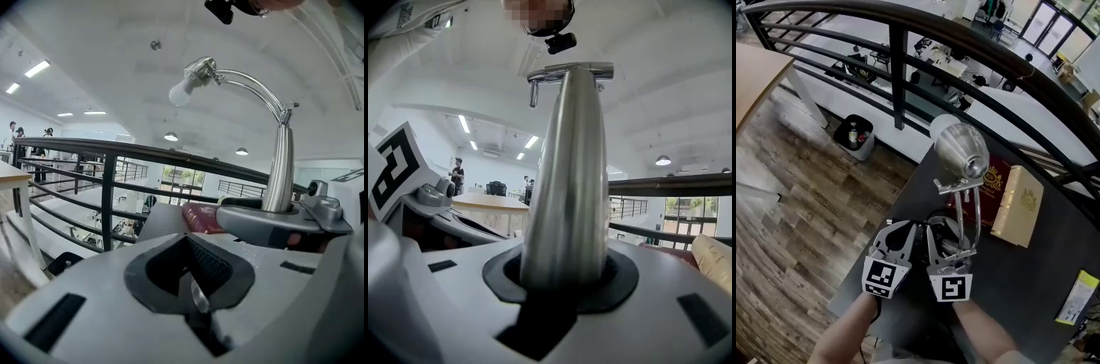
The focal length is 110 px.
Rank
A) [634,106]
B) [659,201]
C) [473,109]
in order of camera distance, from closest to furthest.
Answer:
[473,109], [634,106], [659,201]

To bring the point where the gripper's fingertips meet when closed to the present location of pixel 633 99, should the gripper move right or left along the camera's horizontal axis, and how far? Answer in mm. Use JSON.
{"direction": "right", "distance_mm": 2336}

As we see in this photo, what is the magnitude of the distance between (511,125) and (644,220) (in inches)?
305.31

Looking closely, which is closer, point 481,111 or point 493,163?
point 481,111

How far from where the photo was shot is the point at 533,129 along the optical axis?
225.7 centimetres

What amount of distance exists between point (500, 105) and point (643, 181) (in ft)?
8.690

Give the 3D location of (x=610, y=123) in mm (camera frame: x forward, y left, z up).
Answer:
(3261, -2155, 2164)

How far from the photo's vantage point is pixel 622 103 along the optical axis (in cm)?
233.9

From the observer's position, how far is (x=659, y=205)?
15.401ft

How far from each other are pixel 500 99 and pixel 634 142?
5208 mm

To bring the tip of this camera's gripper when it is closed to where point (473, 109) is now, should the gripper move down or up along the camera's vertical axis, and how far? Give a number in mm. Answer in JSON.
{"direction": "up", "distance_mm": 1452}

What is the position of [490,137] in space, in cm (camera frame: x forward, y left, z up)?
(523.8, 323.8, 240.6)

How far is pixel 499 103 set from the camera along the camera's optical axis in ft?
6.174

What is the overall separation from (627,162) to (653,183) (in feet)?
17.233

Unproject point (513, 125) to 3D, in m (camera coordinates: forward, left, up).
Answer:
(2.036, 0.791, 1.177)

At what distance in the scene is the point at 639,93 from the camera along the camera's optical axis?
179.2 cm

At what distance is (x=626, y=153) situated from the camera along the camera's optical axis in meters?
4.235

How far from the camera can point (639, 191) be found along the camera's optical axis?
0.391m

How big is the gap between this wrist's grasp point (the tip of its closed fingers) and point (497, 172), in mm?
6949

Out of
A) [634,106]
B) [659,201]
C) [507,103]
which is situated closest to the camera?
[507,103]

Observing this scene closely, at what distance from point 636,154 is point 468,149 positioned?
9.528 meters

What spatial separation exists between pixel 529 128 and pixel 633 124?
11.934 feet

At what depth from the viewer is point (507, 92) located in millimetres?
1917

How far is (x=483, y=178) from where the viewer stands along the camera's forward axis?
590.9 cm

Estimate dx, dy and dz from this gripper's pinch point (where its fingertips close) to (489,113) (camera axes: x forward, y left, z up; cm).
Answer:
(169.5, 122.6, 140.0)

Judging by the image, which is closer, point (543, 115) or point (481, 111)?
point (481, 111)

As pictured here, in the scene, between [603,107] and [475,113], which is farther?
[603,107]
